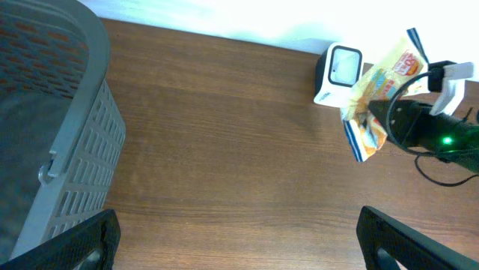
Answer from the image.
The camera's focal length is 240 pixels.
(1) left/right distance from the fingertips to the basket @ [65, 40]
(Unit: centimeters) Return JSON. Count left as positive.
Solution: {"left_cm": 22.0}
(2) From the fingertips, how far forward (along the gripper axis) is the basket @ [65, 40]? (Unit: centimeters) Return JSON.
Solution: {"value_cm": 25.1}
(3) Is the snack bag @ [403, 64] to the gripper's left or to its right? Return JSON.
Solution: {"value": "right"}
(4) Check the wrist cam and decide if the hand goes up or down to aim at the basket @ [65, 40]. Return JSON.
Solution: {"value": "up"}
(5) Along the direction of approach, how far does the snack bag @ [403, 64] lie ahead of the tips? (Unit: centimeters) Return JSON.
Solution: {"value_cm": 33.1}
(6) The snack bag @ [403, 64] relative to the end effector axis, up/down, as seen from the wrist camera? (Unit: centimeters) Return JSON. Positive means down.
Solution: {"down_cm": -0.5}
